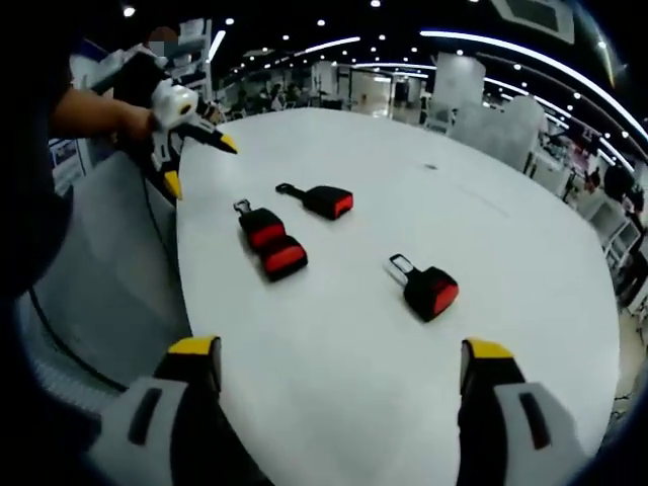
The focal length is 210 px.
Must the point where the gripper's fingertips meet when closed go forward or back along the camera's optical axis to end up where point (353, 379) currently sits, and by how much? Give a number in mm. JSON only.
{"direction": "forward", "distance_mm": 29}

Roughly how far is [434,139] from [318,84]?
5218 millimetres

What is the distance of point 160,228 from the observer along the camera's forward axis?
0.293 metres

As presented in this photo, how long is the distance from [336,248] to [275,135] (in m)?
0.724

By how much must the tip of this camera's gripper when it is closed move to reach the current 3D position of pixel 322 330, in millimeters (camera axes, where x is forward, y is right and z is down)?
(64, -11, 15)

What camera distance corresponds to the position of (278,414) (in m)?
0.129

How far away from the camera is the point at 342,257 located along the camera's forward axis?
0.259 m

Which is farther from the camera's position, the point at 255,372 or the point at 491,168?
the point at 491,168

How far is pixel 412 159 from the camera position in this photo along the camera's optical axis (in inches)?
21.43

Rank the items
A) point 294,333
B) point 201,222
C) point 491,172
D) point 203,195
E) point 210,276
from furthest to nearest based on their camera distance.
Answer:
point 491,172 → point 203,195 → point 201,222 → point 210,276 → point 294,333

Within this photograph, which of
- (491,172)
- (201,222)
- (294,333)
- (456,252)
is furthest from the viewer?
(491,172)

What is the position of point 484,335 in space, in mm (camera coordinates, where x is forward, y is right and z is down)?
(170, 164, 93)

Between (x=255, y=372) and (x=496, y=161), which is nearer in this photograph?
(x=255, y=372)

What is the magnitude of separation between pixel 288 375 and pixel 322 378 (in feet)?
0.096

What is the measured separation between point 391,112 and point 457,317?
16.442 feet

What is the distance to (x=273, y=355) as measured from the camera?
0.169 meters

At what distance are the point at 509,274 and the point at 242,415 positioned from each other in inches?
14.18

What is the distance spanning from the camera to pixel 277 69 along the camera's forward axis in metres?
3.865

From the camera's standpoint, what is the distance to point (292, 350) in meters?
0.173

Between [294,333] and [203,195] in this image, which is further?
[203,195]

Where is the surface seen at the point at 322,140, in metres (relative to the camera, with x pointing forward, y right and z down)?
(0.674, -0.026, -0.371)

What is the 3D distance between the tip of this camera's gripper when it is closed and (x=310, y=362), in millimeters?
59

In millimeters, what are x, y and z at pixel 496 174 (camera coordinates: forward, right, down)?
(537, 569, -250)

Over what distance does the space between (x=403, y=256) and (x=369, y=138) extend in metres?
0.609

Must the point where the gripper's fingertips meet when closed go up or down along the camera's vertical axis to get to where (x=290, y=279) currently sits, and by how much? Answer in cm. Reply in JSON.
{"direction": "up", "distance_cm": 2.6}

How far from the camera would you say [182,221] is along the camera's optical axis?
1.073 ft

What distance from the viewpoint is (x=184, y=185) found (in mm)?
450
